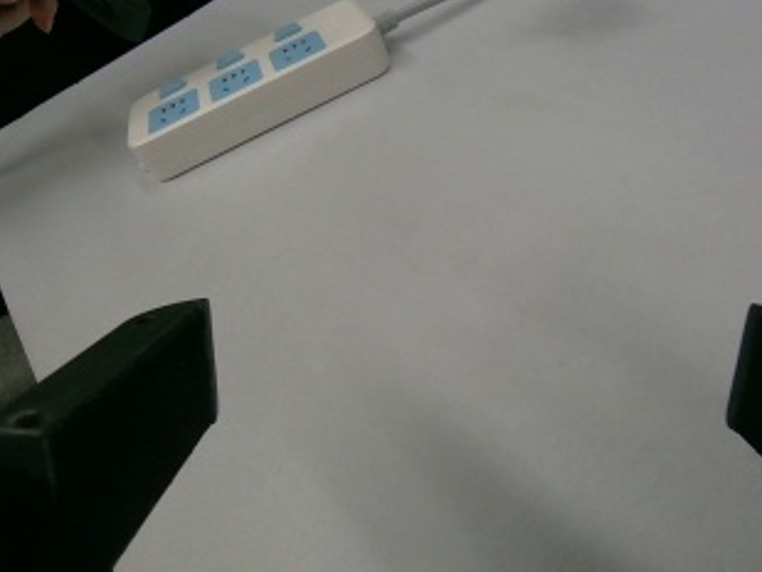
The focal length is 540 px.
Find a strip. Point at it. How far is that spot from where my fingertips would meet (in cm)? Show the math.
Where the fingertips would meet: at (458, 307), depth ≈ 11.2 cm
Strip: at (257, 85), depth ≈ 31.0 cm
Forward = object depth - fingertip depth = 31.0 - 11.2 = 19.8 cm
Right of the fingertips ≈ -10.1 cm
Down from the fingertips ≈ -11.7 cm
Distance = √(forward² + right² + down²) = √(19.8² + (-10.1)² + (-11.7)²) = 25.1 cm
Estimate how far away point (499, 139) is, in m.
0.256
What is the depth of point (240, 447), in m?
0.197
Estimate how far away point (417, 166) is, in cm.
26.3
